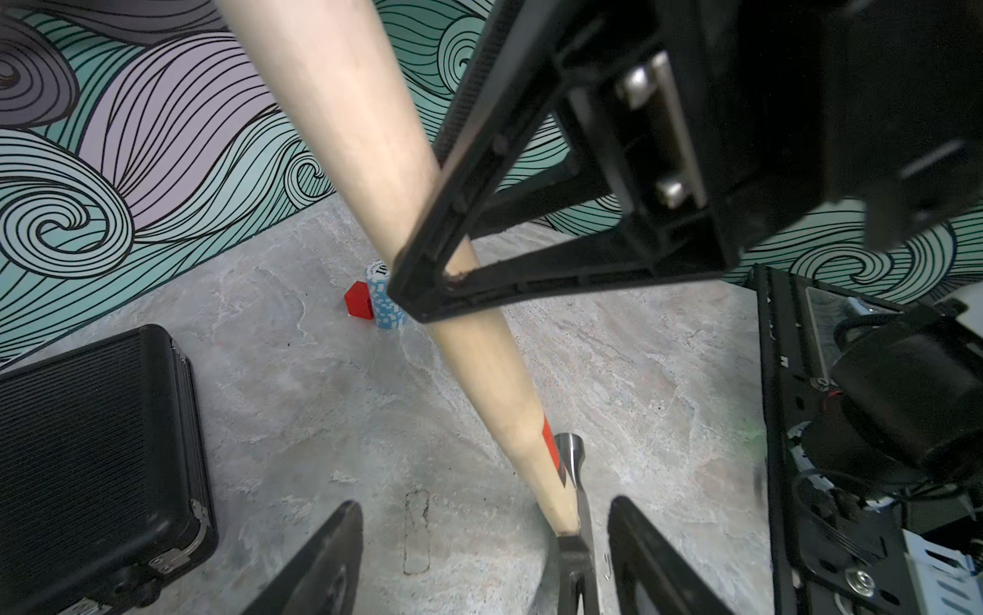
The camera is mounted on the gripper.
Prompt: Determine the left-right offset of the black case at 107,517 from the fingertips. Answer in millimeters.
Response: 236mm left

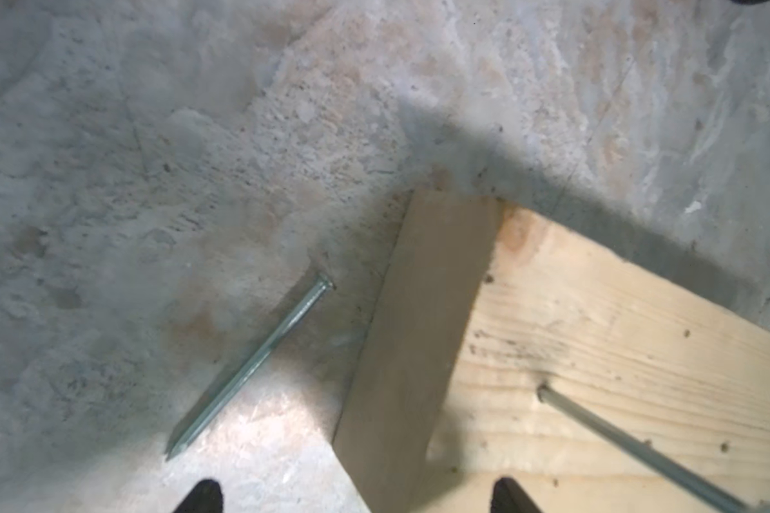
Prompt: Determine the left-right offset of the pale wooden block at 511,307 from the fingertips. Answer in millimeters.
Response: 36mm right

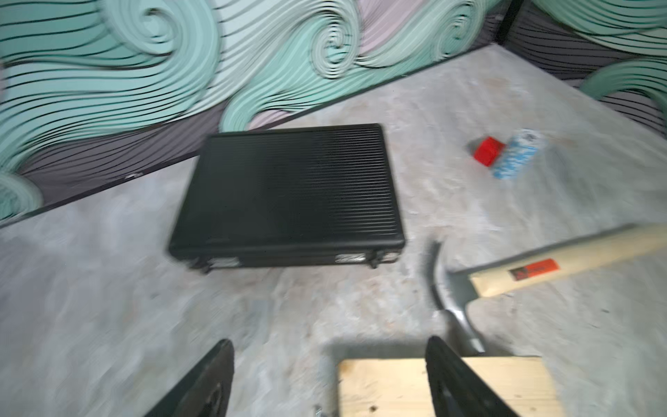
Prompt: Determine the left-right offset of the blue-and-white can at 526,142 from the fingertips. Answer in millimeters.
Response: 291mm right

